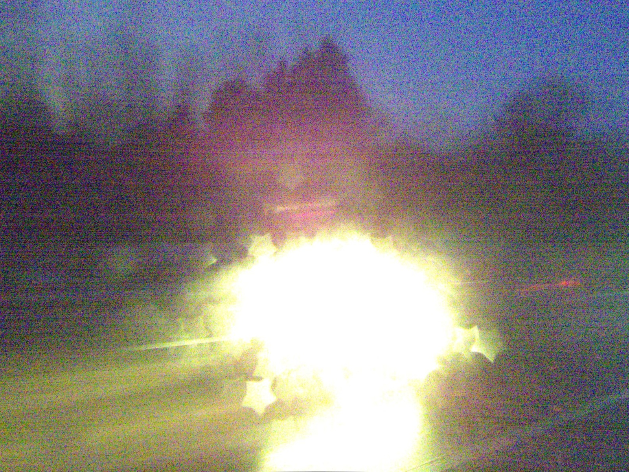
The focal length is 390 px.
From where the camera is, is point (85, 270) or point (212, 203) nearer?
point (85, 270)

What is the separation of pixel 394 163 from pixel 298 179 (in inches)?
201

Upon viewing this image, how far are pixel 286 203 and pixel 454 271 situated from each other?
1391cm

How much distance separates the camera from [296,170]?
65.2 ft

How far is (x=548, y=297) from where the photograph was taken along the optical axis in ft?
18.6

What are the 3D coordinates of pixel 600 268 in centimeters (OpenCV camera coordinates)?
(1508, 164, 2014)

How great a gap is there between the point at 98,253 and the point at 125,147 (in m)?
5.31

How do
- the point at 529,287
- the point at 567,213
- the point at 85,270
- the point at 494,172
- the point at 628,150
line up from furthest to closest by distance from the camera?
the point at 628,150, the point at 567,213, the point at 494,172, the point at 85,270, the point at 529,287

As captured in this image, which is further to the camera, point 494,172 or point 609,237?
point 609,237

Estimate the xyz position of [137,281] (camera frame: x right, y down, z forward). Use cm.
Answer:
(-507, 124, 1115)

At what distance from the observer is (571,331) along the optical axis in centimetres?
611

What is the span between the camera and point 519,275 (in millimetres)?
5352

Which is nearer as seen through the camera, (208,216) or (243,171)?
(208,216)

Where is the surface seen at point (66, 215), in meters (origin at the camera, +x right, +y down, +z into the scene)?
(-8.11, -0.65, 12.81)

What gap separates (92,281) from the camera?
426 inches

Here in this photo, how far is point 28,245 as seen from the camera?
1132 centimetres

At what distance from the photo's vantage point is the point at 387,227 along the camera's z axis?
745 inches

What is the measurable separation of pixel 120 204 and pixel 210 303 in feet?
21.9

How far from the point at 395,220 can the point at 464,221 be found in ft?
19.2

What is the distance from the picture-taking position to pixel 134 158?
1530 cm

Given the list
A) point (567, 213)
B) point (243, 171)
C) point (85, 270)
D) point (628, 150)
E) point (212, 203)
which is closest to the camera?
point (85, 270)

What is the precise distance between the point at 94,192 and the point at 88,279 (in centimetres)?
369

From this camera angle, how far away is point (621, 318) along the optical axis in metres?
7.24
